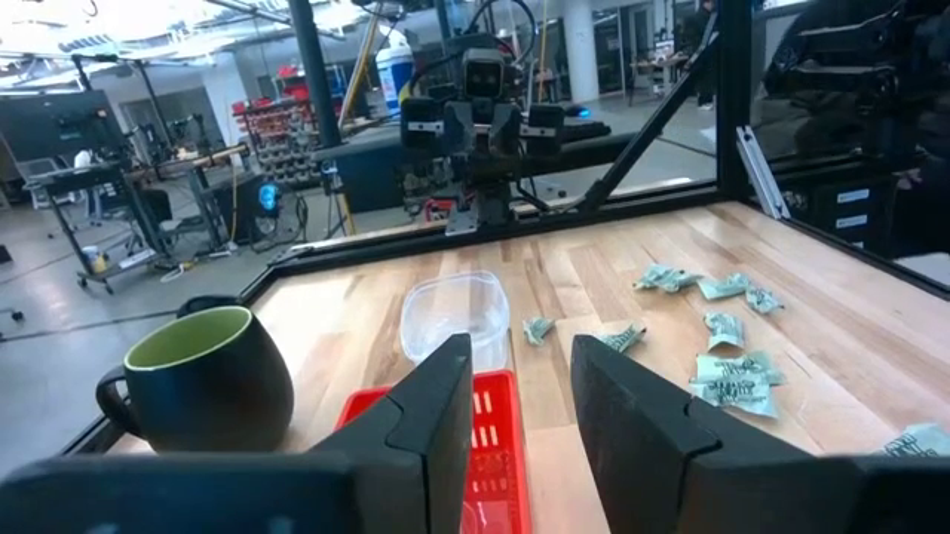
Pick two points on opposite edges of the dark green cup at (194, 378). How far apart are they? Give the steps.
Actual span: about 12.9 cm
Edge pixels: (103, 378), (288, 378)
Span in the image = 288 - 103 = 185 px
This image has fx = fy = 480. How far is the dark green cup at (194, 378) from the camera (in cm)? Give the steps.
Depth = focal length * actual span / span in the image = 480 * 12.9 / 185 = 33.5 cm
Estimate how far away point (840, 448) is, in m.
0.24
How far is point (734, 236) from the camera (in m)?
0.46
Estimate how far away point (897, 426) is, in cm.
24.4
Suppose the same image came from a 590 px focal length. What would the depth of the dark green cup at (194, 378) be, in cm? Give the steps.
Depth = focal length * actual span / span in the image = 590 * 12.9 / 185 = 41.1 cm
